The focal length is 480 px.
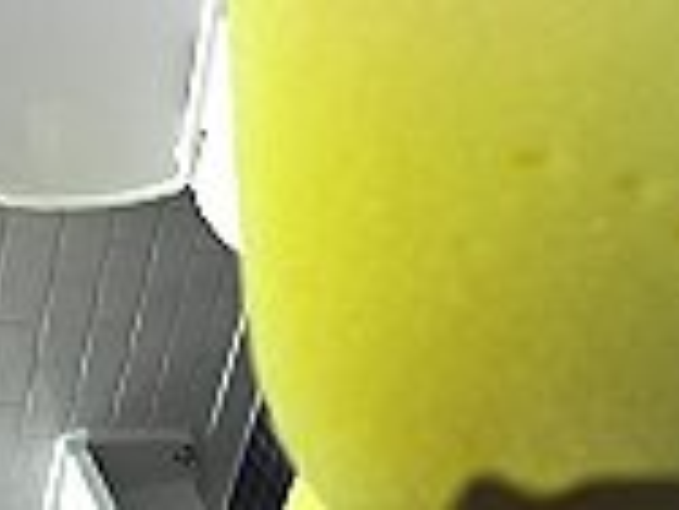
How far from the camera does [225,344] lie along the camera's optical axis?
1091 mm

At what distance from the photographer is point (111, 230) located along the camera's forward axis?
837mm

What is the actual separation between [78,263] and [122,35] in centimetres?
44.5

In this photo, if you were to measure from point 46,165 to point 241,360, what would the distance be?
0.726 m

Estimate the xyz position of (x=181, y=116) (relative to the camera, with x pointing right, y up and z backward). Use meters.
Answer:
(-0.189, 0.166, -0.567)

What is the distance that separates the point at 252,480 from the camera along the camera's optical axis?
3.824 feet

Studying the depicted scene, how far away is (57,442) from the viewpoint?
2.930 ft

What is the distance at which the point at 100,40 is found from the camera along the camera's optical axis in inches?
20.34

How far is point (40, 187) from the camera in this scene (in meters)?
0.493

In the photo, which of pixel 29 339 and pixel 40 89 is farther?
pixel 29 339

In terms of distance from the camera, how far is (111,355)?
2.991ft

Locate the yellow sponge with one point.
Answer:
(502, 246)

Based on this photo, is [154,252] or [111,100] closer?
[111,100]

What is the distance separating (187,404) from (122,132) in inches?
28.59

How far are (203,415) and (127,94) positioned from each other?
80.7cm

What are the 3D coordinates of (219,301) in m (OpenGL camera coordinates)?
(-0.263, -0.102, -1.042)

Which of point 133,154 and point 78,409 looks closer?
point 133,154

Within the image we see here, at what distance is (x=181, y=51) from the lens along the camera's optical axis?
55.7 centimetres
